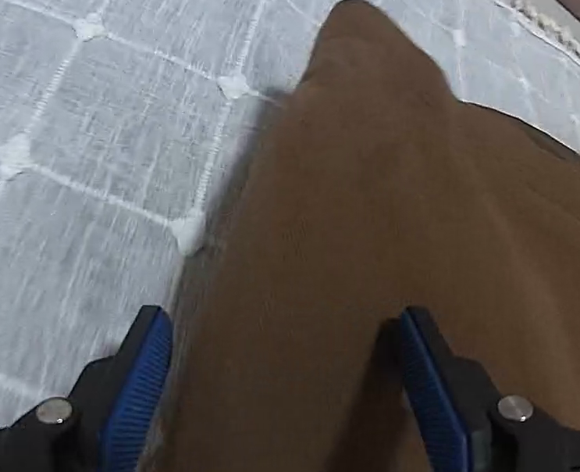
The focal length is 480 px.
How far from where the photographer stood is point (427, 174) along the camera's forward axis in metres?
0.174

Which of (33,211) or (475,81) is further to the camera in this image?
(475,81)

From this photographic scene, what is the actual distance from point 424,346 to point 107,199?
118 millimetres

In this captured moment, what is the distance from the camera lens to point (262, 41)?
8.82 inches

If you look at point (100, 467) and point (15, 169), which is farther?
point (15, 169)

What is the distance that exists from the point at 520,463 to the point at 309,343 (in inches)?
2.84

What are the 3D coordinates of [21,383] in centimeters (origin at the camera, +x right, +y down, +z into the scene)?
(-8.5, 4.8, 13.0)

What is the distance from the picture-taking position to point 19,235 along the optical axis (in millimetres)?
147

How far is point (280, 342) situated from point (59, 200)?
94 millimetres

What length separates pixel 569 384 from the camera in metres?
0.158

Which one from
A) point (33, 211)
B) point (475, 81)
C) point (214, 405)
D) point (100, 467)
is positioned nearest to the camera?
point (100, 467)

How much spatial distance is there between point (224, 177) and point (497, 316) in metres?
0.115

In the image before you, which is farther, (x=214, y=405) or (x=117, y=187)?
(x=117, y=187)

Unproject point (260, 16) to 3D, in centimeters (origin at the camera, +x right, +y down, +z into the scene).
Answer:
(-1.5, -11.4, 23.1)

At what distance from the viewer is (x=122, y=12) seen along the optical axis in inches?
7.76

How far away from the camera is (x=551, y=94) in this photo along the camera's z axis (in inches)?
14.31

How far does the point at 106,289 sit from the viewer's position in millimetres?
152

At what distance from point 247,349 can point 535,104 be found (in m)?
0.329

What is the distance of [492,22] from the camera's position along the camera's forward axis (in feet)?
1.208

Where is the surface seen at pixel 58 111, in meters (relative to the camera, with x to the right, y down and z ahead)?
(-0.091, -0.048, 0.169)

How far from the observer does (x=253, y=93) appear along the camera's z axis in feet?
0.681

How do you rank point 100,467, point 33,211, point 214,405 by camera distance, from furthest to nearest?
1. point 33,211
2. point 214,405
3. point 100,467

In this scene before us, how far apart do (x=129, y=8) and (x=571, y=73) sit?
42.7cm
